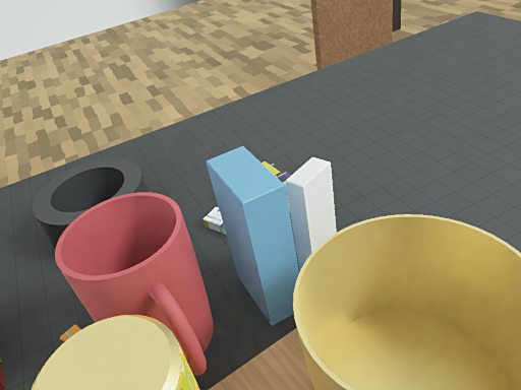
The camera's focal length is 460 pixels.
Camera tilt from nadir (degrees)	53
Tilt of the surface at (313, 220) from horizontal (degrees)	90
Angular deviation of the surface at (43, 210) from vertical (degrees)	90
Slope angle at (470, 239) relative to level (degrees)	88
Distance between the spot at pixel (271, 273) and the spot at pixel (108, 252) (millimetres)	124
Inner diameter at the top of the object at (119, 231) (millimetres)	76
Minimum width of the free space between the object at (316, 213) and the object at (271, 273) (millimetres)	11
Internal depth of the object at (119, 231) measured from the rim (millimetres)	104
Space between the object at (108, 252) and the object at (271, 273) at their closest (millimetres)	32
